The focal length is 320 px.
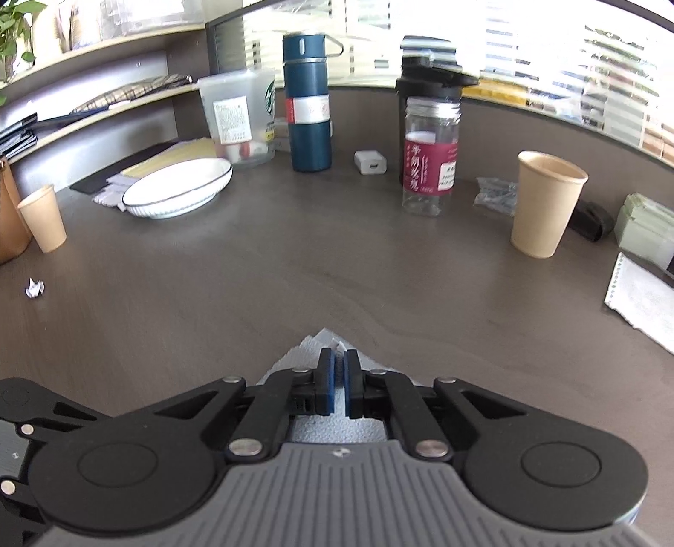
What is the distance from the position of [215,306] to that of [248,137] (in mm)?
377

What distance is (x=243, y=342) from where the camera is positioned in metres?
0.217

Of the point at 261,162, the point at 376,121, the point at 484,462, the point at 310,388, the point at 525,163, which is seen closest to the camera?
the point at 484,462

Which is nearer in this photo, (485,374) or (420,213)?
(485,374)

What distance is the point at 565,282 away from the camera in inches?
9.80

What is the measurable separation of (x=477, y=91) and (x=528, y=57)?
10.3 centimetres

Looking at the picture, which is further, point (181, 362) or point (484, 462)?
point (181, 362)

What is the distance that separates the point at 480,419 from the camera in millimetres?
64

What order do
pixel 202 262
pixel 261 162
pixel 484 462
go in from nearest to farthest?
pixel 484 462 < pixel 202 262 < pixel 261 162

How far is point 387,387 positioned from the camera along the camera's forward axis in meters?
0.092

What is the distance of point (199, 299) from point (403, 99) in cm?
34.1

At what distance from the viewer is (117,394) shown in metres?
0.176

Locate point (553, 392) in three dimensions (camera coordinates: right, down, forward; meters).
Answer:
(0.142, 0.078, 0.162)

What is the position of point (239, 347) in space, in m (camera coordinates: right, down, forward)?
(-0.069, 0.052, 0.213)

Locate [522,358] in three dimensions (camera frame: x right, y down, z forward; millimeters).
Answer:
(129, 59, 190)

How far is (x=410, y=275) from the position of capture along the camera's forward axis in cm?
27.0

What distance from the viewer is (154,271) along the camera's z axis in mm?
296

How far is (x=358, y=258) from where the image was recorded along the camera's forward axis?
293 millimetres

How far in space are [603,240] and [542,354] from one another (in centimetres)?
25.7

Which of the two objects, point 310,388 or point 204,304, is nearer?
point 310,388

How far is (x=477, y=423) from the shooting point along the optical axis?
2.45 inches

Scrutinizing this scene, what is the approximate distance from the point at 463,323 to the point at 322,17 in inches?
23.00

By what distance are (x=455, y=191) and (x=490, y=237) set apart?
126 millimetres
